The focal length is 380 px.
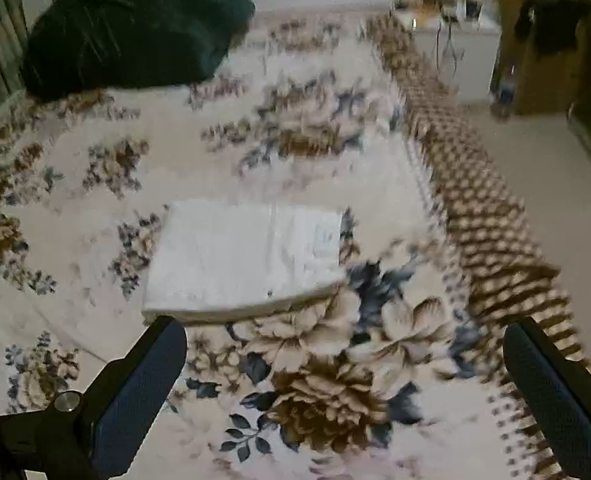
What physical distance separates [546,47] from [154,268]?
1818 millimetres

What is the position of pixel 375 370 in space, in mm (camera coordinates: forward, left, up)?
(539, -115, -197)

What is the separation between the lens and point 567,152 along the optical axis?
157.7 cm

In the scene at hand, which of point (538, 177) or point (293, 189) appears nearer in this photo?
point (293, 189)

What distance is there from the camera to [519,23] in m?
1.393

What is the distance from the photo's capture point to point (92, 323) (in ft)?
2.138

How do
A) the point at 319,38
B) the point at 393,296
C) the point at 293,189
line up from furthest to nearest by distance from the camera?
the point at 319,38 > the point at 293,189 > the point at 393,296

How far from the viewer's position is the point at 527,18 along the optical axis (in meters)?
1.319

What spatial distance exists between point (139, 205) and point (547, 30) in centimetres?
177.4

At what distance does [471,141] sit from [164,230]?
0.761m

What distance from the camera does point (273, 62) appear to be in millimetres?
1231

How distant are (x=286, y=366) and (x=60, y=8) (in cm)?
169.8

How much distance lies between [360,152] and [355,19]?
0.960 meters

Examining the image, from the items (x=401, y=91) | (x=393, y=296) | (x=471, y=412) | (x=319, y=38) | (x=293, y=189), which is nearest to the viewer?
(x=471, y=412)

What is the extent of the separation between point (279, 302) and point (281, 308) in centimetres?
1.1

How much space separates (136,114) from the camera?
110.8 cm

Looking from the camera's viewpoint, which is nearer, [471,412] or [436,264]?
[471,412]

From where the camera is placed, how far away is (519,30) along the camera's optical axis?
1.409 meters

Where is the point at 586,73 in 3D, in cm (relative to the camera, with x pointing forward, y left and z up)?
(144.9, -153.1, 87.2)

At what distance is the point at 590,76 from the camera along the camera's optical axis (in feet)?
4.797

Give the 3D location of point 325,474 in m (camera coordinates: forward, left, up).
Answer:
(0.454, -0.030, -0.322)

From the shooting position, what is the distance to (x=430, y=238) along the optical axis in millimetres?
681

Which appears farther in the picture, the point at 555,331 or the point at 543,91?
the point at 543,91
